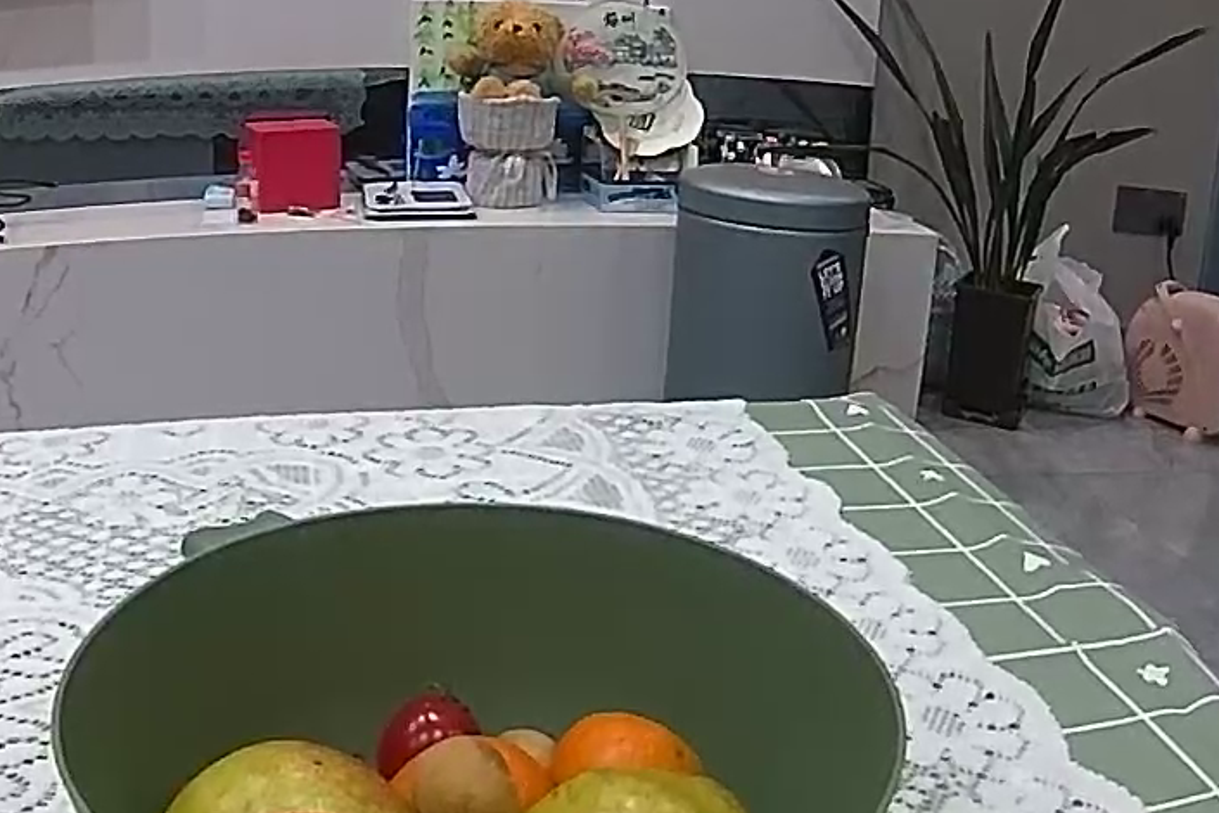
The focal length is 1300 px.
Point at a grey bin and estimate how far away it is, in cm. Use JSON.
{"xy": [765, 243], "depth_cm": 152.8}
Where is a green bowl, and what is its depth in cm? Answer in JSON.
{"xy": [294, 625], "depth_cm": 37.8}
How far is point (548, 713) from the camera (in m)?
0.399
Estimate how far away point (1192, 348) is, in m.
1.926
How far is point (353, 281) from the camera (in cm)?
169.6
